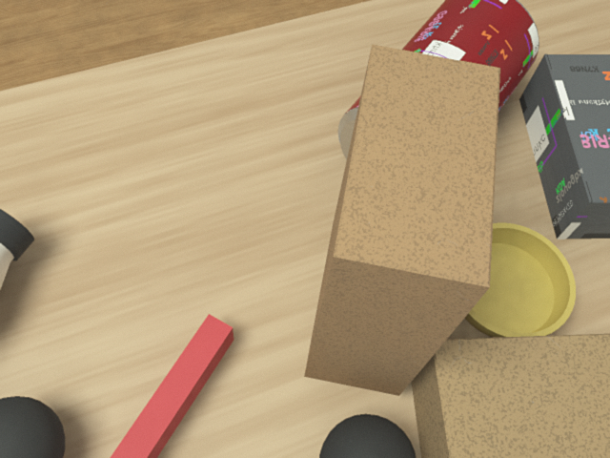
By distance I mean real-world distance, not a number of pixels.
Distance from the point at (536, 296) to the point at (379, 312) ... 5.9 inches
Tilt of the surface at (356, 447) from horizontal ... 23 degrees
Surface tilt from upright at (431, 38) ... 59 degrees
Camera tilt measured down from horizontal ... 62 degrees
